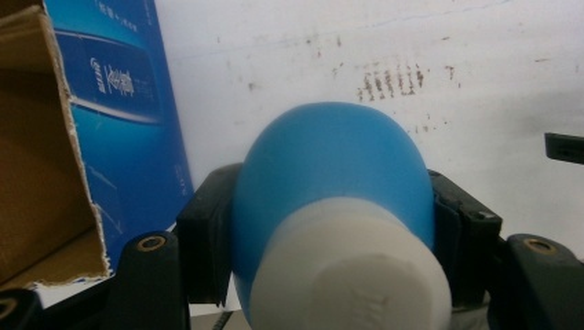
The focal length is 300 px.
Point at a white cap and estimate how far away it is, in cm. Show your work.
Pixel: (351, 277)
Edge pixels: (262, 263), (437, 263)
Size in pixels = 437 − 262 = 175 px
Actual size ≈ 3.3 cm
Depth = focal length × actual size ÷ size in pixels = 300 × 3.3 ÷ 175 = 5.7 cm
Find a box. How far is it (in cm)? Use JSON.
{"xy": [95, 189], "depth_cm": 17.4}
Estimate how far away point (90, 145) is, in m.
0.17
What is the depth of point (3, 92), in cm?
22.6
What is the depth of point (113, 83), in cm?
20.8
